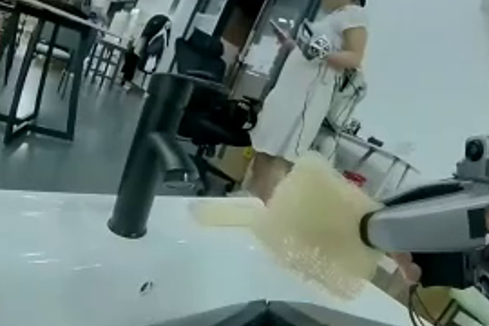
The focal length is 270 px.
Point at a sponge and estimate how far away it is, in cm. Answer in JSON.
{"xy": [308, 223], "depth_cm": 17.3}
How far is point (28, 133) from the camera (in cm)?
139.7
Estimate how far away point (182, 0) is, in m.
4.45
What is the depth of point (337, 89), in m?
1.56
